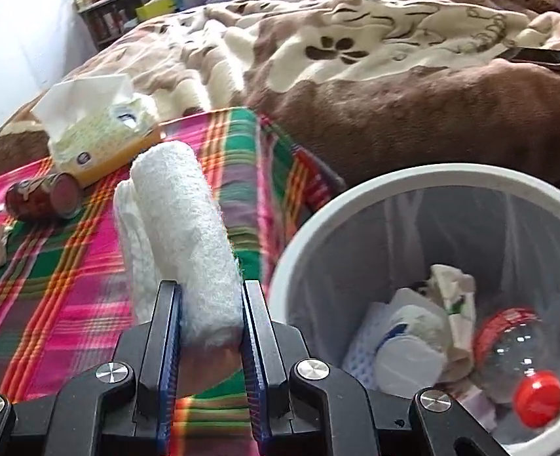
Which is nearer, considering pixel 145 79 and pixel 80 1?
pixel 145 79

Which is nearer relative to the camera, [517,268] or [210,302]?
[210,302]

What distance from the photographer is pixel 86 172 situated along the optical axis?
0.417 meters

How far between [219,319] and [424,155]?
494 mm

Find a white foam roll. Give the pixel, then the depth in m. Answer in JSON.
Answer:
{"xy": [190, 245], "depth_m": 0.126}

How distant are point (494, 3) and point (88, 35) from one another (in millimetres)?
2331

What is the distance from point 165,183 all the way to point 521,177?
0.873 feet

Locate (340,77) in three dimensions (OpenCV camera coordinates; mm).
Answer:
(113, -258, 666)

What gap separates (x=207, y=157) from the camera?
0.414 m

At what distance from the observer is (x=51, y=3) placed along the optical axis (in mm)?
1793

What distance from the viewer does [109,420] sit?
6.8cm

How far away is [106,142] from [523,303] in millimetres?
453

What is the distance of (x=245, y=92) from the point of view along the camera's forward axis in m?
0.688

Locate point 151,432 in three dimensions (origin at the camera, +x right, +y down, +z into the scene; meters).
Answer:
(-0.022, 0.039, 0.067)

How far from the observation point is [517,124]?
19.93 inches

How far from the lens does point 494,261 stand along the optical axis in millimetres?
320

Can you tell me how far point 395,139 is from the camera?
540 mm

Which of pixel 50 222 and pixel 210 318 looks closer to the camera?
pixel 210 318
